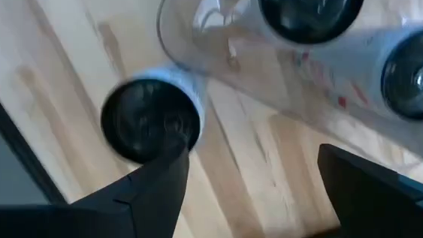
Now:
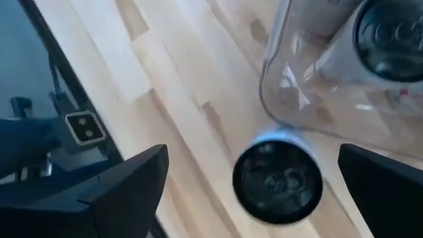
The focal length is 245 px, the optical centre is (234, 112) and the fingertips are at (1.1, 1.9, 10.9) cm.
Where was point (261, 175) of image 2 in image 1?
[137, 115]
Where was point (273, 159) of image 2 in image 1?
[152, 101]
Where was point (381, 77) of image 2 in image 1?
[278, 33]
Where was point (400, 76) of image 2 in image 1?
[300, 36]
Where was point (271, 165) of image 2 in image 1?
[148, 107]
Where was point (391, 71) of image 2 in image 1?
[294, 29]
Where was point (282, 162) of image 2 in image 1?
[162, 104]
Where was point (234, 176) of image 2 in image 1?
[103, 112]
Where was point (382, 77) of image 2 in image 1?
[279, 34]
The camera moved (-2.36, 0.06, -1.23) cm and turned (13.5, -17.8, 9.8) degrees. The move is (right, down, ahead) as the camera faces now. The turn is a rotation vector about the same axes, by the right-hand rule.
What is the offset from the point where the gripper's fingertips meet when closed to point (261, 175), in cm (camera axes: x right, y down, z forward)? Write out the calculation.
In image 1: (137, 115)
Lens distortion: small
Corrected for the turn = (137, 115) rotated by (-13.5, 17.8, -9.8) degrees = (222, 182)
Parallax in x = 222 − 261 = -39 px
Pixels from centre = 222 − 234 = -12 px
Depth = (focal length × move right − pixels from centre × move ahead) / parallax = (245 × (-2.36) − (-12) × (-1.23)) / (-39) = (-578.2 − 14.76) / (-39) = -592.96 / (-39) = 15.2 cm
Right of the camera = (x − centre x) × depth / focal length = (261 − 234) × 15.2 / 245 = 1.7 cm
Down from the camera = (y − centre y) × depth / focal length = (175 − 112) × 15.2 / 245 = 3.9 cm
Offset = (right, down, depth) − fingertips = (1.7, 3.9, 15.2) − (1.1, 1.9, 10.9) = (0.6, 2.0, 4.3) cm
Between the fingers? no
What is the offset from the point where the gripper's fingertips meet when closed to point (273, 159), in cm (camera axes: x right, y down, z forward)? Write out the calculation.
In image 1: (152, 101)
Lens distortion: small
Corrected for the turn = (152, 101) rotated by (-13.5, 17.8, -9.8) degrees = (234, 166)
Parallax in x = 234 − 273 = -39 px
Pixels from centre = 234 − 234 = 0 px
Depth = (focal length × move right − pixels from centre × move ahead) / parallax = (245 × (-2.36) − 0 × (-1.23)) / (-39) = (-578.2 − 0) / (-39) = -578.2 / (-39) = 14.8 cm
Right of the camera = (x − centre x) × depth / focal length = (273 − 234) × 14.8 / 245 = 2.4 cm
Down from the camera = (y − centre y) × depth / focal length = (159 − 112) × 14.8 / 245 = 2.8 cm
Offset = (right, down, depth) − fingertips = (2.4, 2.8, 14.8) − (1.1, 1.9, 10.9) = (1.3, 0.9, 3.9) cm
Between the fingers? no
